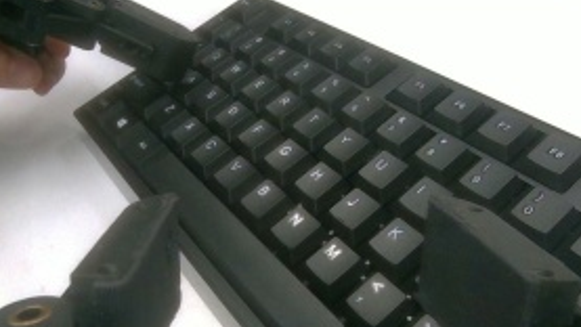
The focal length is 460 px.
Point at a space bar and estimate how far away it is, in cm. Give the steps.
Pixel: (288, 309)
Edges: (223, 276), (259, 241)
Size in the image = sqrt((259 - 223)**2 + (276 - 241)**2) = 50 px
Real size ~ 1.7 cm
Distance = focal length * real size / size in the image = 460 * 1.7 / 50 = 15.6 cm
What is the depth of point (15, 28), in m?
0.18
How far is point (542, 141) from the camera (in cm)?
15.4
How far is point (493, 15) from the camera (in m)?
0.24
